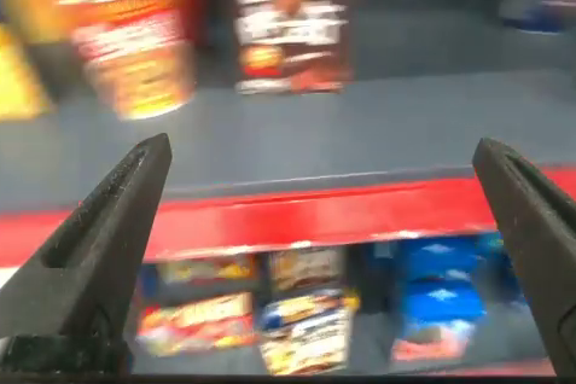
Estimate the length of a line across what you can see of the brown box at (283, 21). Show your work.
Physical size: about 8.6 cm
Edges: (234, 21), (348, 21)
Size in pixels = 348 - 234 = 114 px
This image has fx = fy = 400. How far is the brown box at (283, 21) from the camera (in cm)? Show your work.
Depth = focal length * physical size / size in pixels = 400 * 8.6 / 114 = 30.2 cm
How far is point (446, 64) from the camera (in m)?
0.383
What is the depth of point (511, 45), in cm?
40.8
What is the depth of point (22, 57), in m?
0.305
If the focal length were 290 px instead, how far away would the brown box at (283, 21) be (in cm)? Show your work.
Depth = focal length * physical size / size in pixels = 290 * 8.6 / 114 = 21.9 cm
